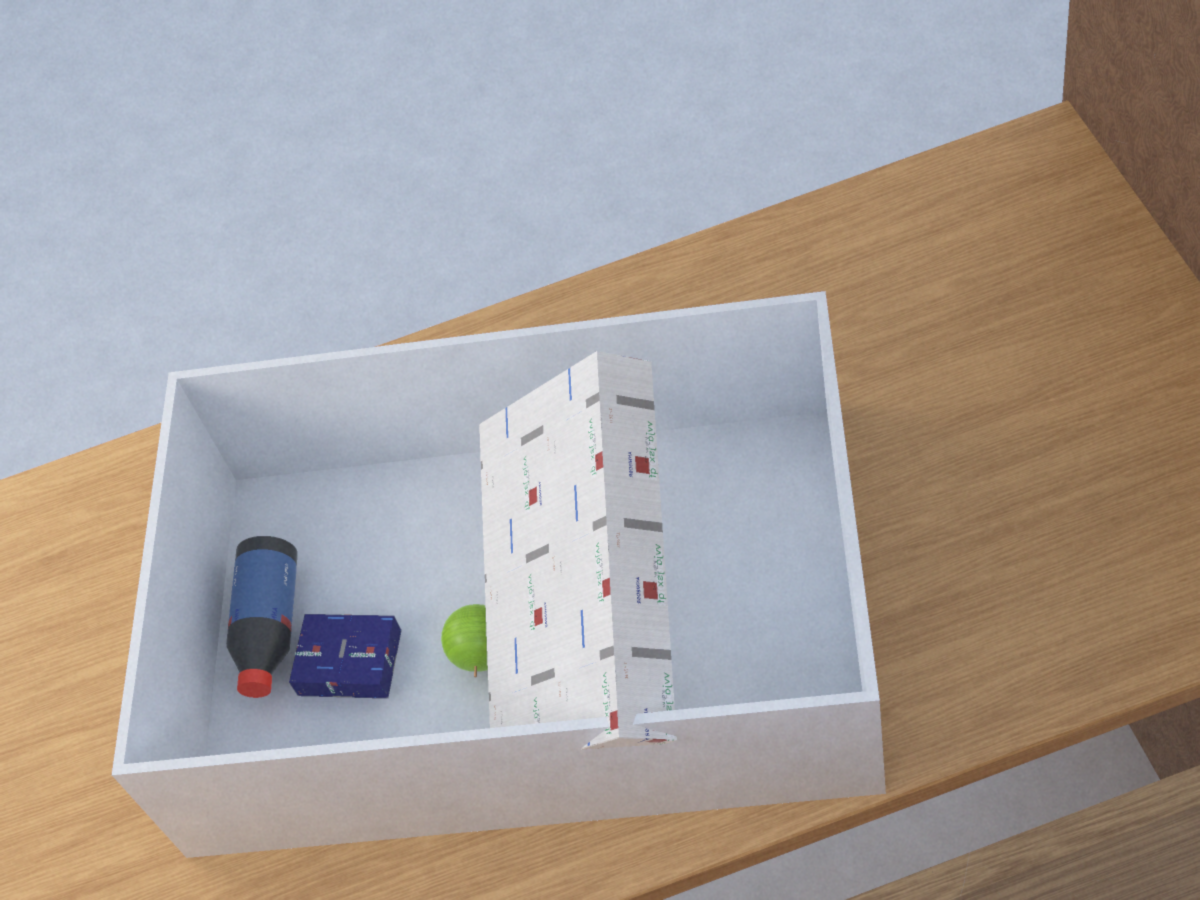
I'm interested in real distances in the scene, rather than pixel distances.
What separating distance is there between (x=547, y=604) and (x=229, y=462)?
1.440 feet

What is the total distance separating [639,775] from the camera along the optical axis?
1425 millimetres

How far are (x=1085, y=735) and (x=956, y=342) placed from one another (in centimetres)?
41.7

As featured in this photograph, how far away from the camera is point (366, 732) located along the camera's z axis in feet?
5.160

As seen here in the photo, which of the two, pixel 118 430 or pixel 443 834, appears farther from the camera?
pixel 118 430

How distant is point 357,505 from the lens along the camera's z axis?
1.716 meters

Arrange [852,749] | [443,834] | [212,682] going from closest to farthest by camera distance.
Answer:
[852,749] < [443,834] < [212,682]

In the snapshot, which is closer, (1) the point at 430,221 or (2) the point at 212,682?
(2) the point at 212,682

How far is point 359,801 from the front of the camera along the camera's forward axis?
57.08 inches

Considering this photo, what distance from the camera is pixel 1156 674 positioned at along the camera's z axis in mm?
1489

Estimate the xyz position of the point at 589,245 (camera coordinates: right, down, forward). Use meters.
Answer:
(-0.018, -0.358, 3.117)

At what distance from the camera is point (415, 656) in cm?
160.9

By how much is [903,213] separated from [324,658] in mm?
740

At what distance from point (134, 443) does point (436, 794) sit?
1.889ft

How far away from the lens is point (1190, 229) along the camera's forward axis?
66.54 inches

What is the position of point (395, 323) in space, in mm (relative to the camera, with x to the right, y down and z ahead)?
(-355, -219, 3086)

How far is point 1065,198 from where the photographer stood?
179.8cm
